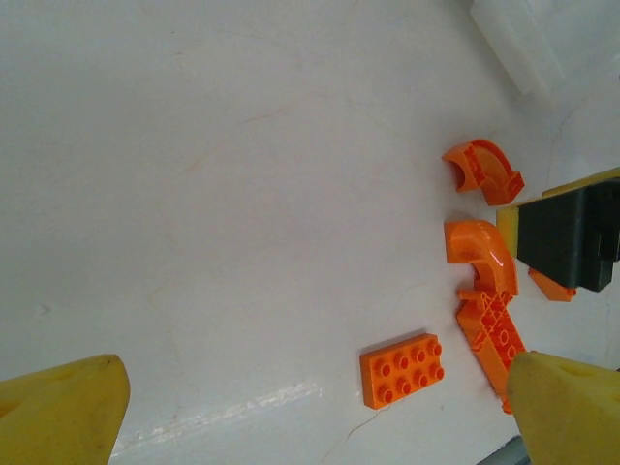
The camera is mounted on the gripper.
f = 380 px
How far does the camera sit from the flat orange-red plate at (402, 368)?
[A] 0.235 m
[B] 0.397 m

[A] 0.235 m

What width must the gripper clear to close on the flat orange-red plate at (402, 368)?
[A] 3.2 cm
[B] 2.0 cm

[A] 3.2 cm

